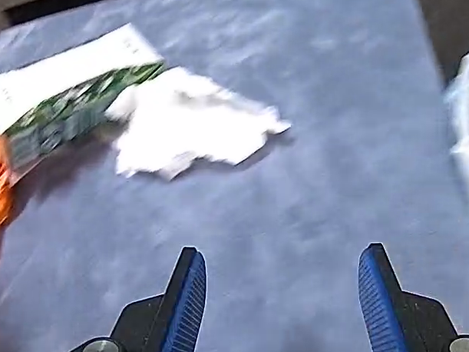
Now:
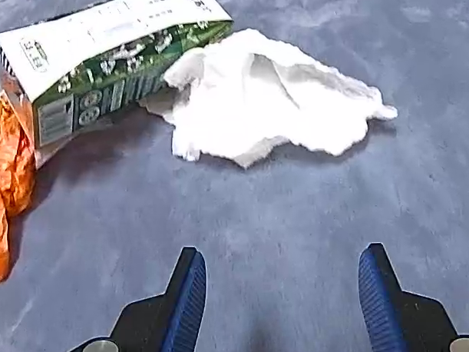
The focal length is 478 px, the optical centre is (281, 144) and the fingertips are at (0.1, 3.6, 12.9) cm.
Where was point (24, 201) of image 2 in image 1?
[3, 214]
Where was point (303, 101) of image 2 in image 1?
[214, 122]
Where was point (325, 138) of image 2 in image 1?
[230, 151]
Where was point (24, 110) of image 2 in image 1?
[0, 141]
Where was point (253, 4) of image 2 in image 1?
[191, 47]
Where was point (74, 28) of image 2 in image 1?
[33, 73]
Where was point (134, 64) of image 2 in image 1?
[82, 101]
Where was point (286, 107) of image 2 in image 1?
[203, 128]
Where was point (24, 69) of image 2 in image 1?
out of view
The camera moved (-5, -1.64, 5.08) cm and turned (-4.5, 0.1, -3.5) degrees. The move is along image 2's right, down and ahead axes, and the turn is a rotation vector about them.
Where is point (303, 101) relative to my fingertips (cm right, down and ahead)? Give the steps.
Same point in image 1: (214, 122)
Lens distortion: small
With the camera's turn undone = (214, 122) rotated by (4.5, -0.1, 3.5) degrees = (215, 80)
Shift in x = 215 - 303 = -88 px
Pixels from centre = 215 - 281 = -66 px
Depth = (focal length * move right - pixels from centre * move ahead) / shift = (478 * (-5) - (-66) * 5.08) / (-88) = (-2390 - (-335.28)) / (-88) = -2054.72 / (-88) = 23.3 cm
Right of the camera = (x - centre x) * depth / focal length = (303 - 281) * 23.3 / 478 = 1.1 cm
Down from the camera = (y - centre y) * depth / focal length = (101 - 144) * 23.3 / 478 = -2.1 cm
From the fingertips = (right, down, depth) - fingertips = (1.1, -2.1, 23.3) - (0.1, 3.6, 12.9) = (1.0, -5.7, 10.4) cm
Would closing now pinch that exact spot? no
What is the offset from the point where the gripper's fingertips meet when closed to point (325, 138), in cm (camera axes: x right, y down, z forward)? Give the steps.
Same point in image 1: (230, 151)
Lens distortion: small
With the camera's turn undone = (230, 151) rotated by (4.5, -0.1, 3.5) degrees = (230, 110)
Shift in x = 230 - 325 = -95 px
Pixels from centre = 230 - 281 = -51 px
Depth = (focal length * move right - pixels from centre * move ahead) / shift = (478 * (-5) - (-51) * 5.08) / (-95) = (-2390 - (-259.08)) / (-95) = -2130.92 / (-95) = 22.4 cm
Right of the camera = (x - centre x) * depth / focal length = (325 - 281) * 22.4 / 478 = 2.1 cm
Down from the camera = (y - centre y) * depth / focal length = (138 - 144) * 22.4 / 478 = -0.3 cm
From the fingertips = (right, down, depth) - fingertips = (2.1, -0.3, 22.4) - (0.1, 3.6, 12.9) = (2.0, -3.9, 9.5) cm
Would closing now pinch that exact spot? no
